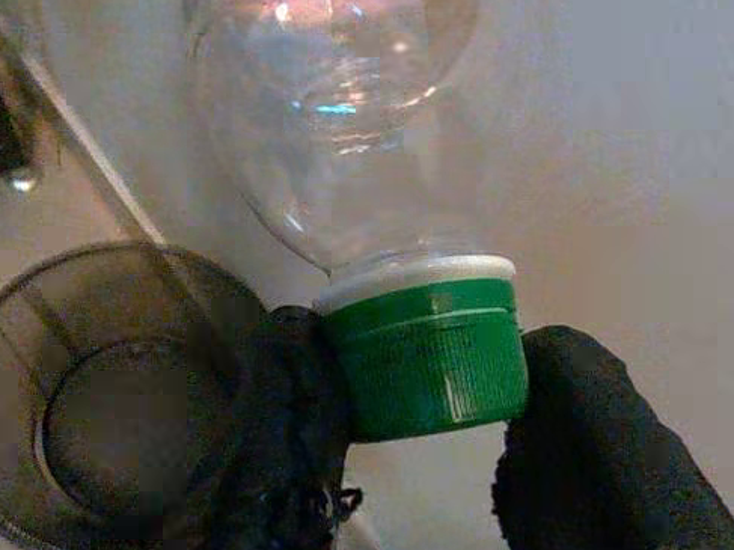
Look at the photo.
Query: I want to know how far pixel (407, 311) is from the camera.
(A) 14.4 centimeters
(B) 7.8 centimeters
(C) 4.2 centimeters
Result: B
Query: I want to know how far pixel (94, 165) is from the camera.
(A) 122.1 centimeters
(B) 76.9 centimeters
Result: B
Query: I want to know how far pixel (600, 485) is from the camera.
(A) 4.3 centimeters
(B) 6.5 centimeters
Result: B
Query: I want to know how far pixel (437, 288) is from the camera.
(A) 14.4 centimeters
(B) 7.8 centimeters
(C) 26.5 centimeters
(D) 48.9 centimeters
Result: B
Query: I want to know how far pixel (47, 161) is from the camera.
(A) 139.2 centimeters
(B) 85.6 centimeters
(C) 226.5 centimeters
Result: B
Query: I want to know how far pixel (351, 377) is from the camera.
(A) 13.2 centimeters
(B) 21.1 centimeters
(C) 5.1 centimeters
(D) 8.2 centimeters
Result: D
